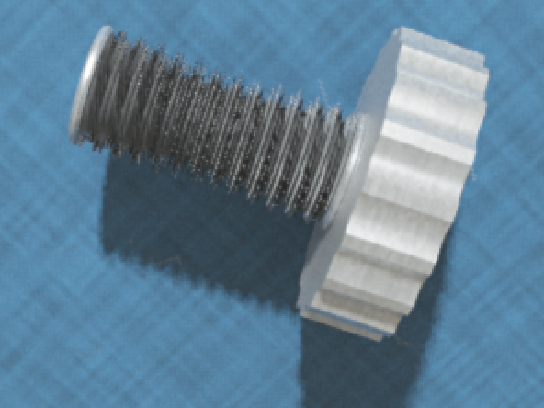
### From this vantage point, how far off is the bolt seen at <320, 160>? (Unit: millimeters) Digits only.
167

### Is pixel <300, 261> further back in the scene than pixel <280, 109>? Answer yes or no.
Yes

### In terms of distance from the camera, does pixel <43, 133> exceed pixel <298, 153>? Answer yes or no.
Yes

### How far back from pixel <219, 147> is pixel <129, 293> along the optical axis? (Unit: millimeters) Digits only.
37

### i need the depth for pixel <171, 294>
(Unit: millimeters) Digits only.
204

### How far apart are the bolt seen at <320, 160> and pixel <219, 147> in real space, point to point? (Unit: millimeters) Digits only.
16

